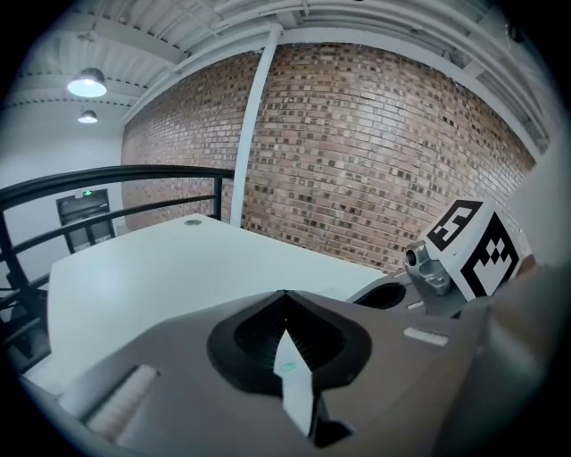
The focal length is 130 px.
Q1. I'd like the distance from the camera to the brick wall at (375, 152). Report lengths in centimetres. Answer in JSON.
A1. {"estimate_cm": 79.3}

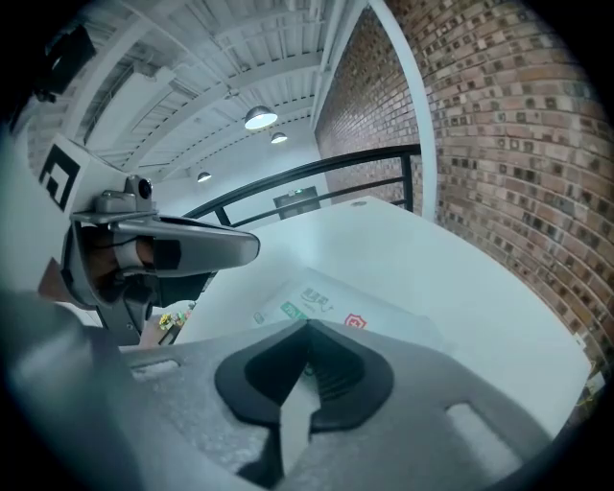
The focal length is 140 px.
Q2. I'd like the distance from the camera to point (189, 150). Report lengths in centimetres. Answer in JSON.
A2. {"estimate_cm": 317.0}

